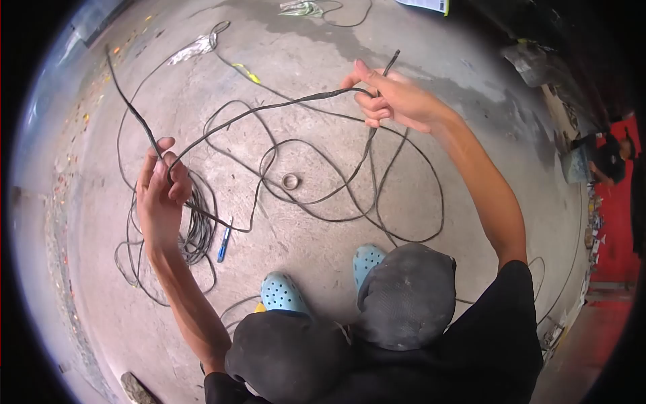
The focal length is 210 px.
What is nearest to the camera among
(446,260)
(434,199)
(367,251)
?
(446,260)

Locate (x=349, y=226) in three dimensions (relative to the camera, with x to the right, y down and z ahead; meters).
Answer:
(0.064, 0.063, 0.644)

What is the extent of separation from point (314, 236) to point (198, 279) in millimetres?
432

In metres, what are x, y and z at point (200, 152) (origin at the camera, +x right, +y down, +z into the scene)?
(-0.454, -0.190, 0.619)

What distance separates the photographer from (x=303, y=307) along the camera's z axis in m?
0.57

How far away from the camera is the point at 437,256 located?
0.21 meters

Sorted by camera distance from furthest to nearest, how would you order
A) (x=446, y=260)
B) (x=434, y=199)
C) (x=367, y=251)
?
1. (x=434, y=199)
2. (x=367, y=251)
3. (x=446, y=260)

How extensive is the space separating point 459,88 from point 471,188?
84.8 cm

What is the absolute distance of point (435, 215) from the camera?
2.224 ft

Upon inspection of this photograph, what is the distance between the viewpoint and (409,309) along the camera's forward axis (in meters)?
0.17

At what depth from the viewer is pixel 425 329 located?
169 millimetres

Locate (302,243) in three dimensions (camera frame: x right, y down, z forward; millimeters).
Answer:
(-82, 113, 628)

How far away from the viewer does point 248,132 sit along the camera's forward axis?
2.121 ft

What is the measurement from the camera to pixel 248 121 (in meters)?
0.65

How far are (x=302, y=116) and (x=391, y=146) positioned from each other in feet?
1.08

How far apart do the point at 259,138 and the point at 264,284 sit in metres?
0.47

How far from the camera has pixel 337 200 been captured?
2.143 ft

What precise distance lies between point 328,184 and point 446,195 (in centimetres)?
44.3

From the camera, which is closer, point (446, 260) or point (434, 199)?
point (446, 260)

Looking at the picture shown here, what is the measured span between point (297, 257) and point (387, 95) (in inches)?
20.67

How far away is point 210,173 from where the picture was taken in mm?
616

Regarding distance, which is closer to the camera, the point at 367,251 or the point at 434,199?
the point at 367,251
